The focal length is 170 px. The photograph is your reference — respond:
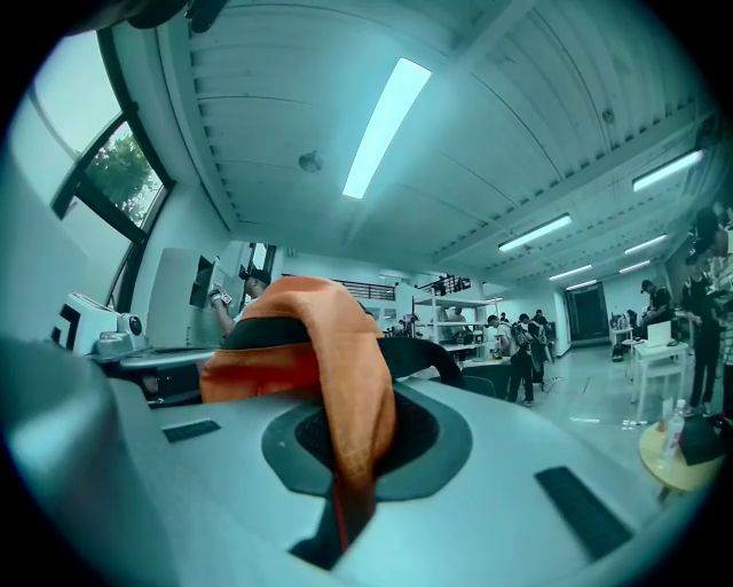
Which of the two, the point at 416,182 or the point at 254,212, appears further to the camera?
the point at 254,212

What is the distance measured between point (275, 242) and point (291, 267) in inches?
147.46

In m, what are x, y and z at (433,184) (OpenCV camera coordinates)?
(0.725, -1.177, 1.754)

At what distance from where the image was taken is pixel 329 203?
2137 mm

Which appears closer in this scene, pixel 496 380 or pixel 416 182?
pixel 496 380

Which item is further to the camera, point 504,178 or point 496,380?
point 504,178

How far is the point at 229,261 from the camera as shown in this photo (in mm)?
2467

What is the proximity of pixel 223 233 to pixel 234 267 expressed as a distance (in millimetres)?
764

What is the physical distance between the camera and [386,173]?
4.762 ft

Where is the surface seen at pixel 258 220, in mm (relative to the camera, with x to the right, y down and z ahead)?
(-1833, -1066, 2422)

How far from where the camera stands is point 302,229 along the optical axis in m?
2.741

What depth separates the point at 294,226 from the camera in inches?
103.42

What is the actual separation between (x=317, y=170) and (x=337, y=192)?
798mm

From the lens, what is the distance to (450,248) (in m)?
3.085

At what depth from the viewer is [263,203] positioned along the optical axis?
6.747 ft

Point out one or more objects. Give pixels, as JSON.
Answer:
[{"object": "bag", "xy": [344, 378]}]

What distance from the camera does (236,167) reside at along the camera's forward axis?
1.423 metres

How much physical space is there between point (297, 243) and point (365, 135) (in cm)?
215.4
